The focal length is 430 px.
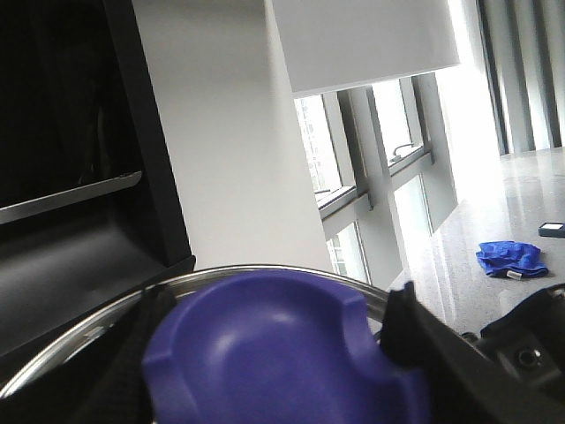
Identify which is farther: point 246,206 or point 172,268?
point 246,206

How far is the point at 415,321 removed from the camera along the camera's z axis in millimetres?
84

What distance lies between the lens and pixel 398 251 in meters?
1.774

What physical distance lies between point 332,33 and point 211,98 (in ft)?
2.095

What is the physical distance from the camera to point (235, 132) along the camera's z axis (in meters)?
0.650

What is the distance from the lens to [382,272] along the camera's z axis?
1831 millimetres

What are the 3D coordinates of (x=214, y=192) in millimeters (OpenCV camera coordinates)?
(-97, 0, 605)

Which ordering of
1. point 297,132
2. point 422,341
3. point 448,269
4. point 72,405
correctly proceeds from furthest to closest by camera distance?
point 448,269, point 297,132, point 422,341, point 72,405

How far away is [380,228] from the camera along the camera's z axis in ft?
5.839

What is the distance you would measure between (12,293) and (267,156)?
0.427 metres

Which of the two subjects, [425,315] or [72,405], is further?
[425,315]

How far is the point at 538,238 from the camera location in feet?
3.682

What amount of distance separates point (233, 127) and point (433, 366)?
1.949 ft

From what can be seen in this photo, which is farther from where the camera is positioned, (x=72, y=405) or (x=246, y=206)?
(x=246, y=206)

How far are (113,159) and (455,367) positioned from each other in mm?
422

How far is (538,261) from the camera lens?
998 mm

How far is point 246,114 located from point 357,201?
43.27 inches

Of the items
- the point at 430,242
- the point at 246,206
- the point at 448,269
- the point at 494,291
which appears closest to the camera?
the point at 246,206

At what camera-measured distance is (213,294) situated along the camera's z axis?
0.312ft

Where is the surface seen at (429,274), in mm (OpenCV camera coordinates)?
(360, 202, 1071)

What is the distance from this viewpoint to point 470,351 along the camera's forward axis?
76 millimetres

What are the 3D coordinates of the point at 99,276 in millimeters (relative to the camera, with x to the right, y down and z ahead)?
(-172, 78, 408)

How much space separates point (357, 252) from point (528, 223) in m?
0.724
